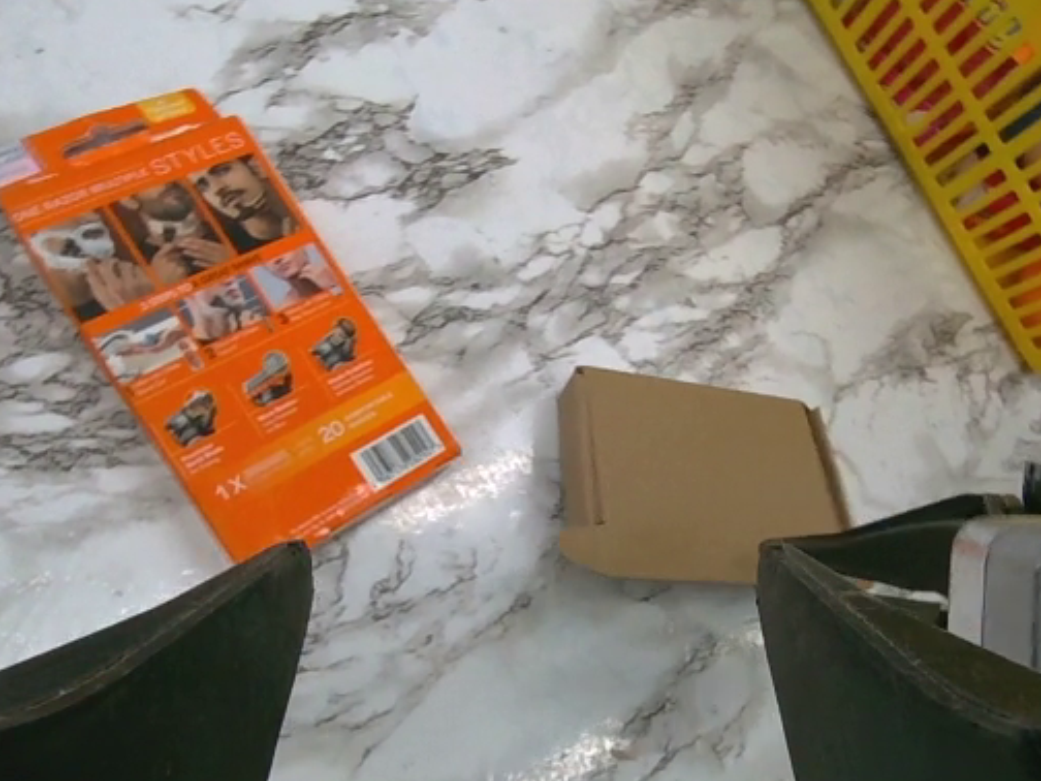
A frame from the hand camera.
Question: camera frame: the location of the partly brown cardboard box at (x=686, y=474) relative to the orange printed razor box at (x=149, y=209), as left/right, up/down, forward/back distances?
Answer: right by 220 millimetres, down by 106 millimetres, forward by 50 millimetres

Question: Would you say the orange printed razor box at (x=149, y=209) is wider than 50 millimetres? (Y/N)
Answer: Y

